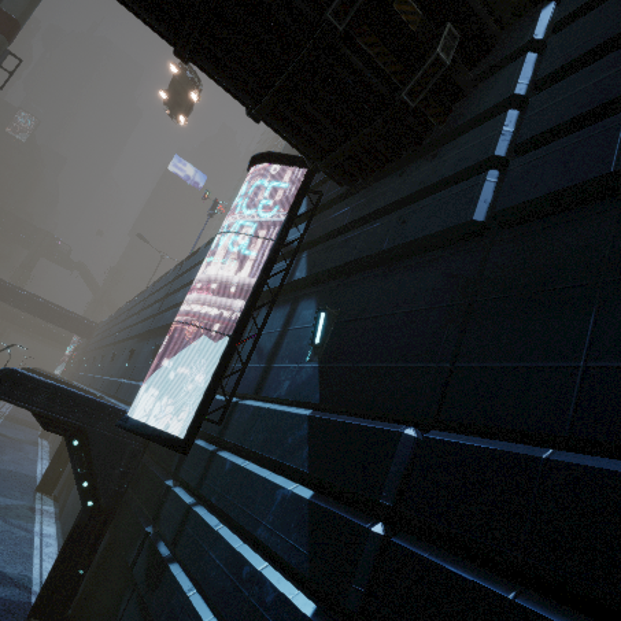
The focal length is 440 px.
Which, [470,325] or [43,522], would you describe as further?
[43,522]

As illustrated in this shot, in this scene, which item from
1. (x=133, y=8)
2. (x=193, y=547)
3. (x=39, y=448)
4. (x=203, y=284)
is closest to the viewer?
(x=193, y=547)

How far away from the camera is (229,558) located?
542cm

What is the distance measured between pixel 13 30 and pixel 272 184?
1377 cm

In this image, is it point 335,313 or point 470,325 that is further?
point 335,313

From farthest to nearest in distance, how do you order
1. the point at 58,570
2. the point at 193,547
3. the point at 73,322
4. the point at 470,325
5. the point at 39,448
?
the point at 73,322 > the point at 39,448 > the point at 58,570 > the point at 193,547 > the point at 470,325

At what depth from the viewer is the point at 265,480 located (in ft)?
18.7

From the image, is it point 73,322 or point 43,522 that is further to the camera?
point 73,322

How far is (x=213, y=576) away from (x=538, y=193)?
594 centimetres

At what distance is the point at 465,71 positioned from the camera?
6.45 meters

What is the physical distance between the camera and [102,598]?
355 inches

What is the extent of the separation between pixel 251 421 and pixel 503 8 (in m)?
7.12

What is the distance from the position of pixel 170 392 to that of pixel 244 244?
4107mm

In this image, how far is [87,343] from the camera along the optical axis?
54.5m

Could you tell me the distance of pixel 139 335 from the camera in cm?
2223

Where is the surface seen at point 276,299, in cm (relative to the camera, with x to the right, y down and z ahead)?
(-65, -17, 868)

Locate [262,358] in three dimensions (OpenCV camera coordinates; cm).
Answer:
(-91, 96, 841)

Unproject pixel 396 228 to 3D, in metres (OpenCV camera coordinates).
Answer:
(1.22, -1.12, 6.25)

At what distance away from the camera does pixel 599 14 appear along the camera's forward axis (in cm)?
498

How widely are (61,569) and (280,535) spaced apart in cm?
820

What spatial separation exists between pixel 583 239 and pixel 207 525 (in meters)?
6.07

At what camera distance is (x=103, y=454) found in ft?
34.4

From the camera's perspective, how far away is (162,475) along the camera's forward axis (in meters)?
9.27
